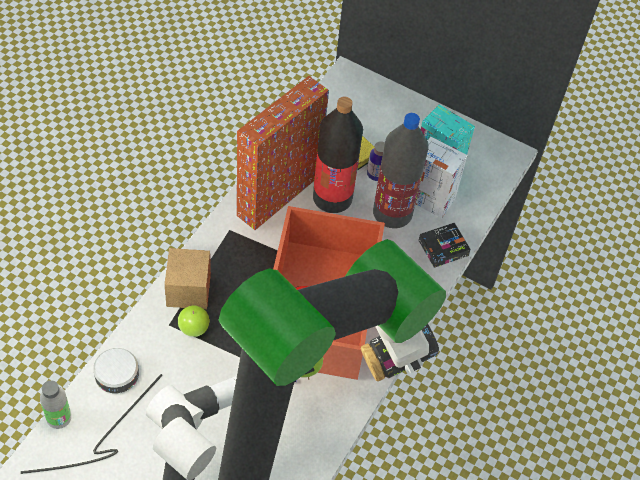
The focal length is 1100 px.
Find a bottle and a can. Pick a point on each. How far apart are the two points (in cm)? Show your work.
Bottle: pixel (55, 405), depth: about 199.3 cm
Can: pixel (116, 370), depth: about 210.4 cm
Gap across the image: about 10.3 cm
Depth gap = 210.4 - 199.3 = 11.1 cm
Straight-line distance = sqrt(gap across the image^2 + depth gap^2) = sqrt(10.3^2 + 11.1^2) = 15.1 cm
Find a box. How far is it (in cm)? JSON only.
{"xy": [279, 152], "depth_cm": 220.9}
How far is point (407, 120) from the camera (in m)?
2.144
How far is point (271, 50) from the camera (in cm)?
347.7
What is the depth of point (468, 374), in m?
2.870
